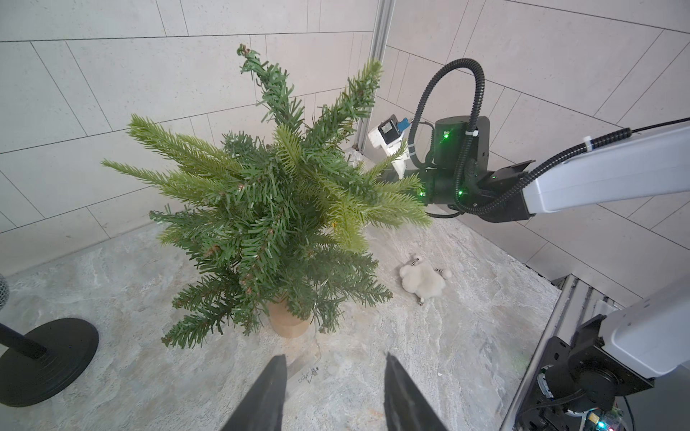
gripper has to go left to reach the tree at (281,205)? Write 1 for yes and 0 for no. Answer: 1
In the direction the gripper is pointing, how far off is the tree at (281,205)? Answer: 148 mm more.
